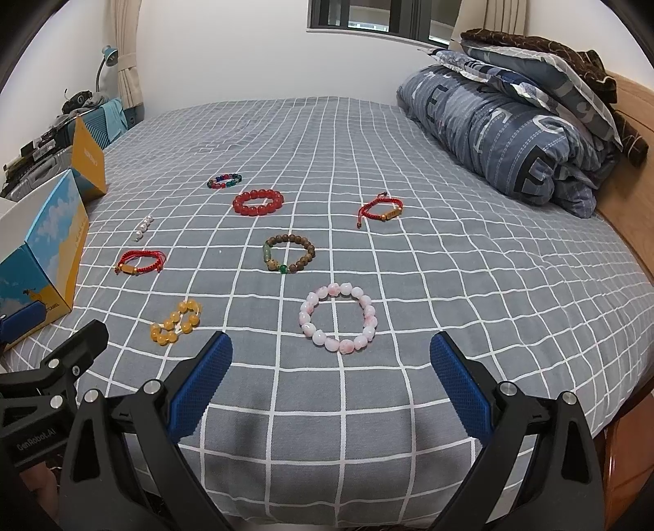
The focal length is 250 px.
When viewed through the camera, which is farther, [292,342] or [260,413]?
[292,342]

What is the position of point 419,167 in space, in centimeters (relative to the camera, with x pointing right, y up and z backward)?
(21.2, 24.5, -56.8)

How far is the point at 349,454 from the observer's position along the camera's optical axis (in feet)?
0.427

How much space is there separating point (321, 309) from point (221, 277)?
0.111m

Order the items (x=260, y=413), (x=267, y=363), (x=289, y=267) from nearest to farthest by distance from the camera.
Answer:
(x=260, y=413), (x=267, y=363), (x=289, y=267)

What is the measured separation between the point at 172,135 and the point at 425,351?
1.112 m

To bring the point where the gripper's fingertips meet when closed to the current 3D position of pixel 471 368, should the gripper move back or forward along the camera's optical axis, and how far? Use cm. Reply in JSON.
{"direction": "back", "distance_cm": 5.0}

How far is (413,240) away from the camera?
315mm

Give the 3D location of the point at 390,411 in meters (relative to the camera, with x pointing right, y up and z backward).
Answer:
(0.040, -0.103, -0.154)

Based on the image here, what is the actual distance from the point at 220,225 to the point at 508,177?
1.973 feet

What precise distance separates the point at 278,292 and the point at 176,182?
39.2cm

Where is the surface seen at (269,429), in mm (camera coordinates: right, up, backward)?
(-44, -111, -139)

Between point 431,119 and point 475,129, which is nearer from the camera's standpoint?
point 475,129

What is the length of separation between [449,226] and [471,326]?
0.174 m

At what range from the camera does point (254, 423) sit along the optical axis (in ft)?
0.464

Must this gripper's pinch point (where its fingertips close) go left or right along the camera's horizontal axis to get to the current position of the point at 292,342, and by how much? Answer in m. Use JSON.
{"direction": "left", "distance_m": 0.035}

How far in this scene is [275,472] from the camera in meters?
0.118

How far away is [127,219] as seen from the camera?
0.317m

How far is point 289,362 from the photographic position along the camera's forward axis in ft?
0.605

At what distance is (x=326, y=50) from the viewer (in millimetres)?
863

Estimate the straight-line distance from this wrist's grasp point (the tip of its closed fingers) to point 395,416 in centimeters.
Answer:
8.4

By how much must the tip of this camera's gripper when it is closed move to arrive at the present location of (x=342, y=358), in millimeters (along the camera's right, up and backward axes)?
(5, -37, -62)

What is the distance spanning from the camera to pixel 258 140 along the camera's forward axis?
26.48 inches

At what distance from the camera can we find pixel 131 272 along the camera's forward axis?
23.3cm

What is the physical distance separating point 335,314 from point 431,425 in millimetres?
127

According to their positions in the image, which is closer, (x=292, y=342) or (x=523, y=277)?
(x=292, y=342)

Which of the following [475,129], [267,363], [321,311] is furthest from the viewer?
[475,129]
